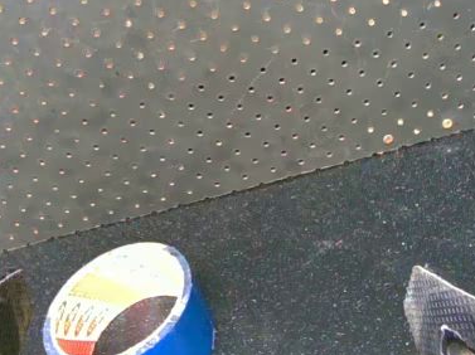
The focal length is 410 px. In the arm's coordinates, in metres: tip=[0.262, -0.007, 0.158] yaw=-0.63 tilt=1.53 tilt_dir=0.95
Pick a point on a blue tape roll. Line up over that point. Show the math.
Blue tape roll: pixel (120, 307)
Spot straight below the gripper: below the image
Error right in the image ~ -0.116 m
Error up in the image ~ 0.122 m
Image right, in the arm's axes = (cos(yaw), sin(yaw)) = (cos(-0.63), sin(-0.63)) = (0.808, -0.589)
Image up, in the arm's axes = (-sin(yaw), cos(yaw)) = (0.589, 0.808)
Move = error right * image right + error up * image up = -0.116 * (0.808, -0.589) + 0.122 * (0.589, 0.808) = (-0.022, 0.167) m
Goal = tip + move = (0.262, -0.007) + (-0.022, 0.167) = (0.240, 0.160) m
Length of the move = sqrt((-0.022)**2 + 0.167**2) = 0.168 m
Already lined up (within 0.02 m)? 0.168 >= 0.02, so no
